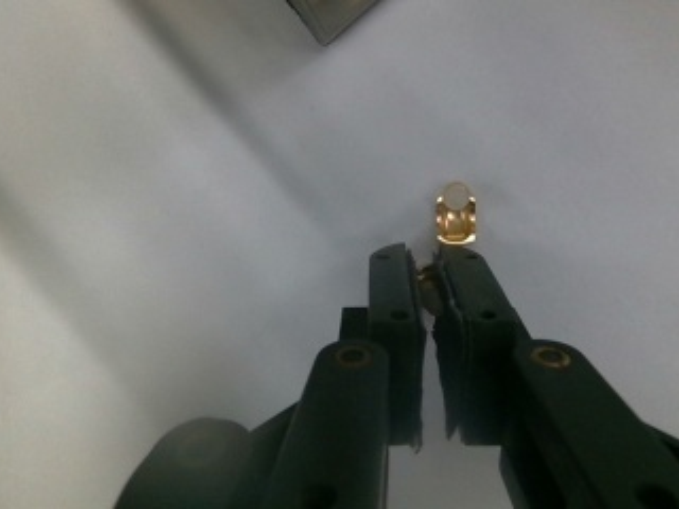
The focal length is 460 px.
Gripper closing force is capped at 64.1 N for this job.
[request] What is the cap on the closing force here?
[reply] 64.1 N
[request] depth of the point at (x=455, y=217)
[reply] 10.8cm
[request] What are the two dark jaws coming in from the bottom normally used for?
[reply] They are used for gripping and picking up objects.
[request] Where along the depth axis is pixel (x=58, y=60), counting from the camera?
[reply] 12.4cm
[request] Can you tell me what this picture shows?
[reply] A dark two-fingered gripper reaches over a pale, plain surface with a small shiny gold-coloured object at its fingertips and the corner of a greyish object at the top edge.
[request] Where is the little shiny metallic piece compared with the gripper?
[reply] It is just beyond the tips of the gripper's fingers.
